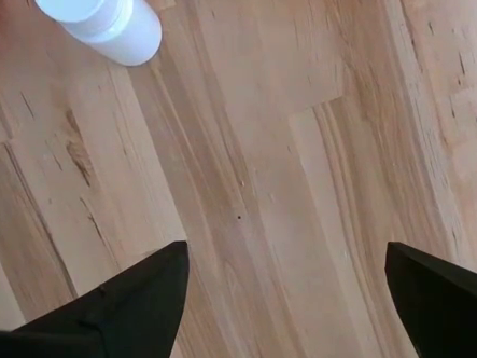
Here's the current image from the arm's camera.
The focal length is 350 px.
**Question:** Pushing it away from the image centre, which direction does the bottle at [115, 25] go: left or right?
**Answer:** left

**Question:** If the white cap at [84, 21] were moved to the opposite side of the gripper, would it then be to the right of the gripper from the camera's view?
**Answer:** yes

**Question:** Suppose you trimmed away the left half of the picture. Would most of the bottle at [115, 25] remain?
**Answer:** no

